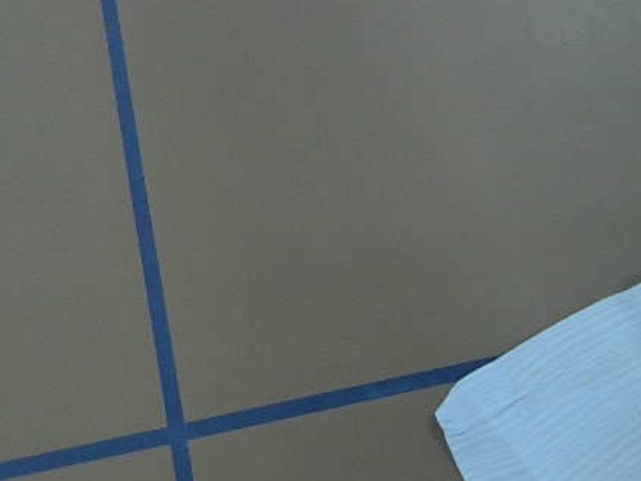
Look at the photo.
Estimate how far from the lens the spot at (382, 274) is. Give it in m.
~0.444 m.
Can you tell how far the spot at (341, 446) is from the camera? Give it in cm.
~41.9 cm.
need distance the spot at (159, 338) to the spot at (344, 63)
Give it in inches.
~8.5 in.
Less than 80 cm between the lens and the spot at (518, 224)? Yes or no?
Yes.
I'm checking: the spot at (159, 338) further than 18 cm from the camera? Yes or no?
Yes.
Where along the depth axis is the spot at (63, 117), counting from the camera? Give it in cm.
~45.5 cm.
